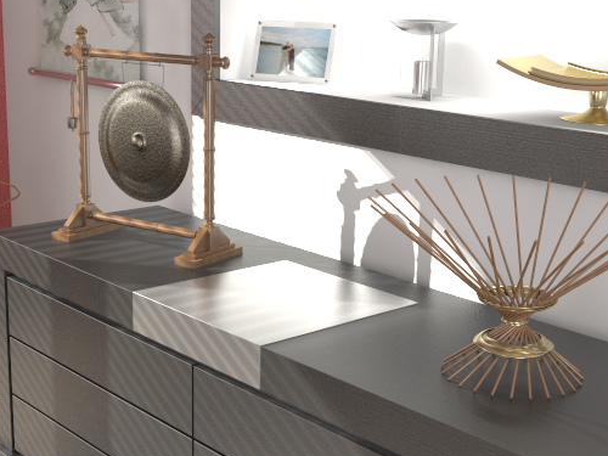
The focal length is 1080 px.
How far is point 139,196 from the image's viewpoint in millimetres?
2480

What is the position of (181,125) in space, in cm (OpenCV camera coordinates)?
(-27, -22, 237)

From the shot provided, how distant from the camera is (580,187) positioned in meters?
1.96

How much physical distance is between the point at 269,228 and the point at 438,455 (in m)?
1.20

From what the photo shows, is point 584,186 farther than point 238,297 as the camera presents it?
No

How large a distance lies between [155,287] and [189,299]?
0.11 meters

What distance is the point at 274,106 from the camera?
2.57 meters

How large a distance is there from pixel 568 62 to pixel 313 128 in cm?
60

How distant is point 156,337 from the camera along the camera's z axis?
209 cm

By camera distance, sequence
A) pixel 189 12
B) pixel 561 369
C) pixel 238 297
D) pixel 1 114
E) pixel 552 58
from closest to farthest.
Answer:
pixel 561 369
pixel 238 297
pixel 552 58
pixel 189 12
pixel 1 114

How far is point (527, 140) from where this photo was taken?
2.04 metres

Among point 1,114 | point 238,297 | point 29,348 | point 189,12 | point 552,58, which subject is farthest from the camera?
point 1,114

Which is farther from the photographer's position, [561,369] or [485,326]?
[485,326]

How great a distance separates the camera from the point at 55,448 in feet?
8.19

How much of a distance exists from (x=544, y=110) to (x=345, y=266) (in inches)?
21.1

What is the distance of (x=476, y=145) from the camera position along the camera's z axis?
2.13 m

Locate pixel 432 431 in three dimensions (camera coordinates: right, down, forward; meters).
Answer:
(0.19, 0.30, 1.57)

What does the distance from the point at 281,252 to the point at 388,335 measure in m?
0.60

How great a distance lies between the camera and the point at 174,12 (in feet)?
9.37

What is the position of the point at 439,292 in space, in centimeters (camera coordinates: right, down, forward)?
(27, 13, 219)

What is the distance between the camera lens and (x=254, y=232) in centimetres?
273

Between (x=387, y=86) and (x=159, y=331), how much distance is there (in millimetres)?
926

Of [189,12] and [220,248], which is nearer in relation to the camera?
[220,248]
